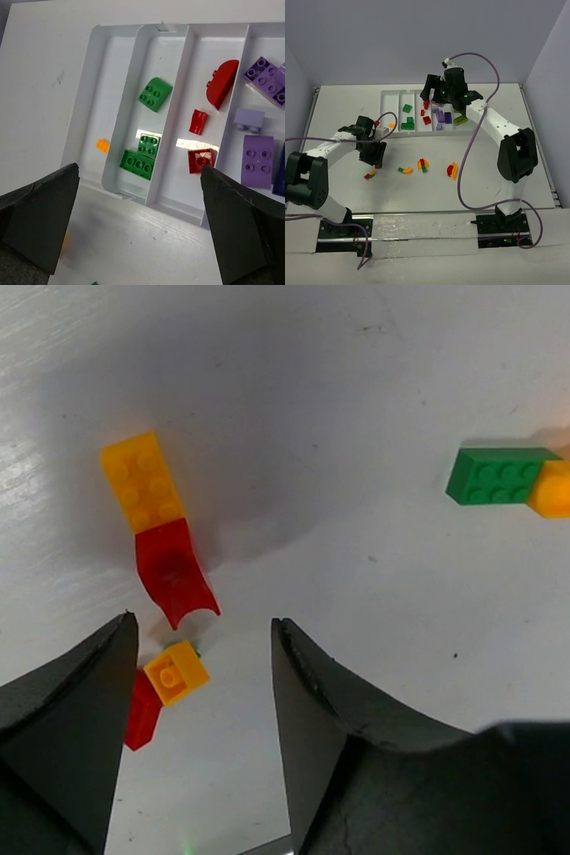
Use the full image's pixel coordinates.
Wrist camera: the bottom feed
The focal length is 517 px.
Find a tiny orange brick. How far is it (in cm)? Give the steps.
Location: (177, 672)
Edge pixels: (162, 651), (189, 692)
Span in pixels = sqrt((189 - 162)**2 + (692 - 651)**2) = 49 px
Real span ~ 1.7 cm
Distance = focal length * real span / span in pixels = 517 * 1.7 / 49 = 17.9 cm
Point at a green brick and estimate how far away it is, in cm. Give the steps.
Location: (498, 475)
Edge pixels: (501, 447), (501, 504)
Span in pixels = 504 - 447 = 57 px
Real span ~ 1.8 cm
Distance = focal length * real span / span in pixels = 517 * 1.8 / 57 = 16.3 cm
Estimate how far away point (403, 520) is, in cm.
17.4
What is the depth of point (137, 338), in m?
0.127
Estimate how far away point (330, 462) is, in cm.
15.7
